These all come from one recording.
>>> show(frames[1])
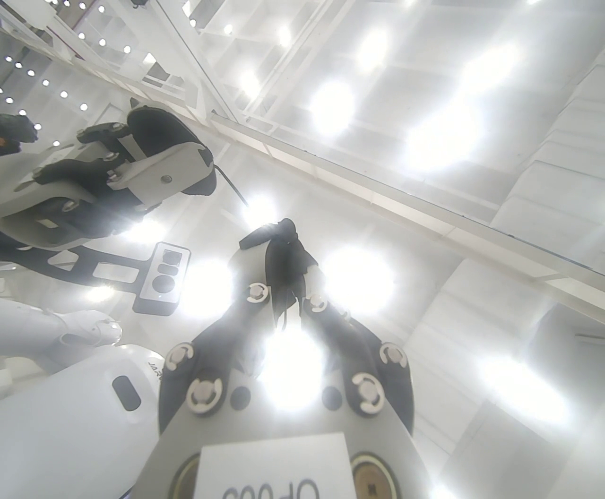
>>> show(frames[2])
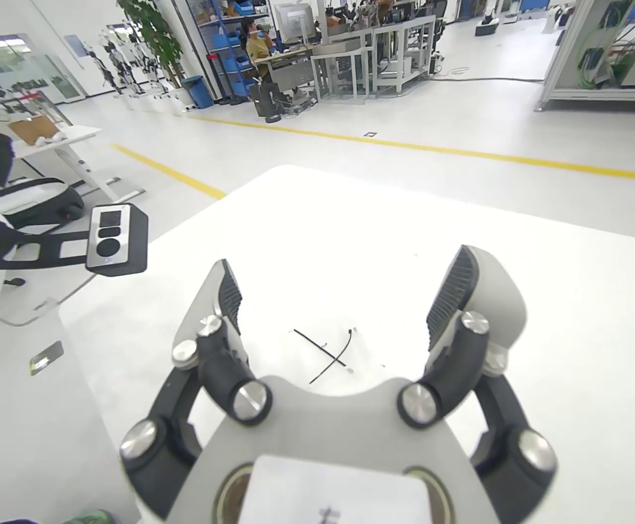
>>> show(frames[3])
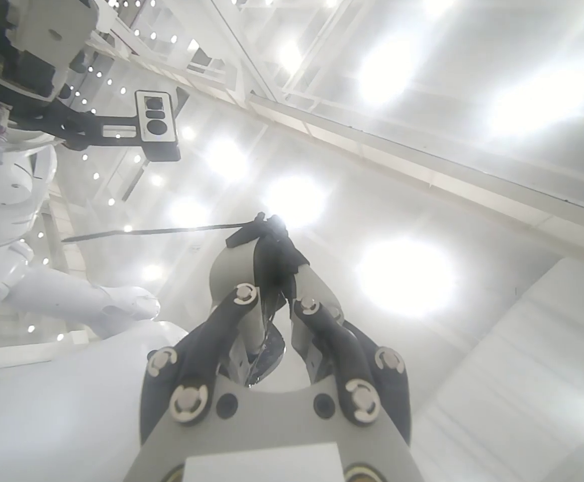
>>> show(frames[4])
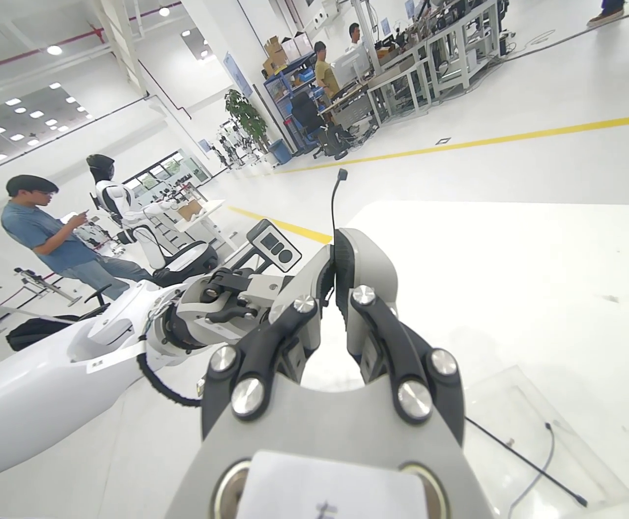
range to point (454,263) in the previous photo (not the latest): 2.16 meters
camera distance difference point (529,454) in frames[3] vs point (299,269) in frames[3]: 1.25 meters
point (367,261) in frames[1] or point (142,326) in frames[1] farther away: point (142,326) in frames[1]
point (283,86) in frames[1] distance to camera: 3.40 meters
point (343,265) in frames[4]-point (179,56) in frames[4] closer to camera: point (343,265) in frames[4]
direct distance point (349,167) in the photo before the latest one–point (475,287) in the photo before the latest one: 1.84 meters
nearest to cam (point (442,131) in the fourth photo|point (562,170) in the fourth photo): point (562,170) in the fourth photo
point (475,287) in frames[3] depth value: 2.03 meters
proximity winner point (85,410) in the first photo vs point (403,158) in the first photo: point (85,410) in the first photo
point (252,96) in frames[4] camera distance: 4.73 meters
